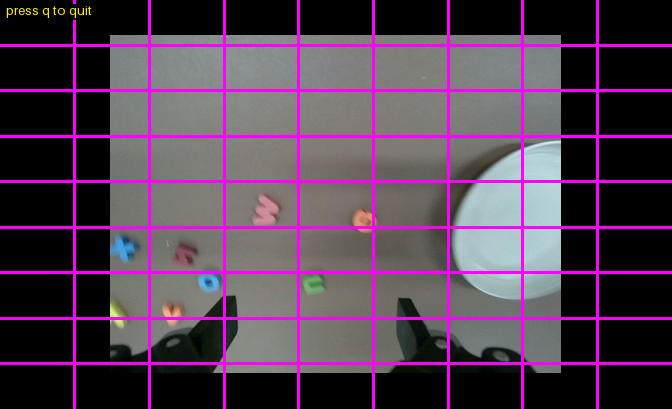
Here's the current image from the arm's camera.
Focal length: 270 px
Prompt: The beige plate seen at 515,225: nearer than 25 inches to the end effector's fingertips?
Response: yes

